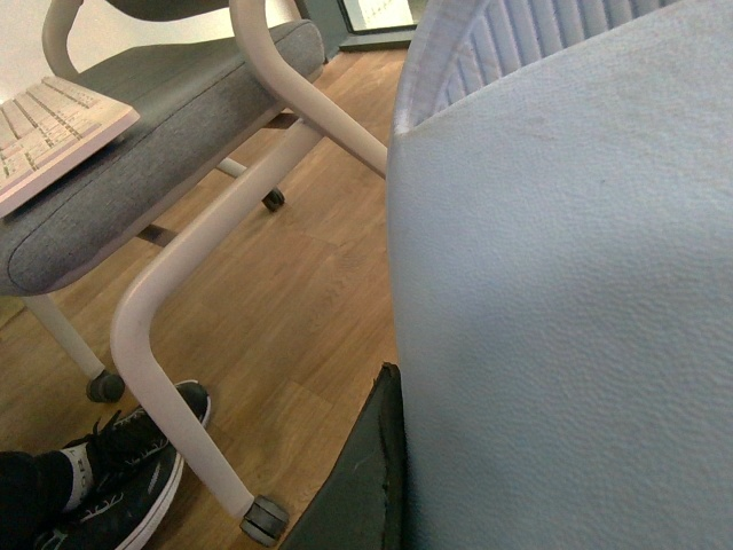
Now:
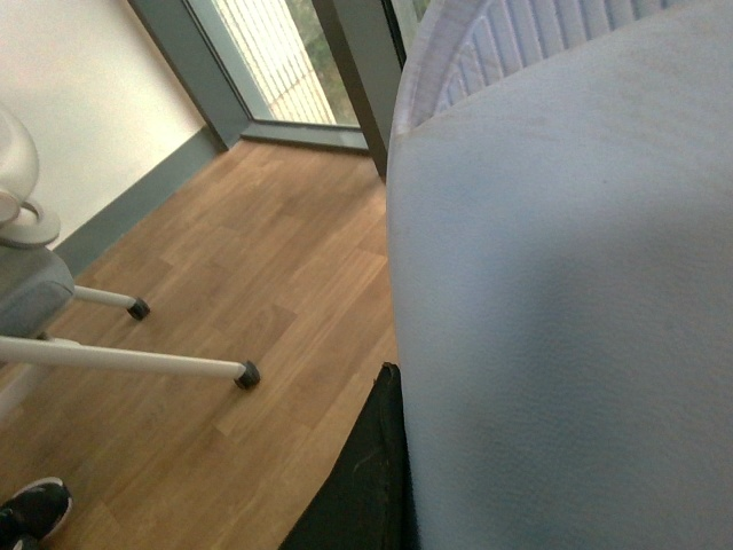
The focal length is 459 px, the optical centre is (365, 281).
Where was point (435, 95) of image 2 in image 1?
moved
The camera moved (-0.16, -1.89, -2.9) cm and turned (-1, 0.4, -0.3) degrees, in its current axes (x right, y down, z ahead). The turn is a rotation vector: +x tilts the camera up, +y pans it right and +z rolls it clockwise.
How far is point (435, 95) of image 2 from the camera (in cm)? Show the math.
In image 1: it moved, so can't triangulate
Depth ≈ 9.0 cm
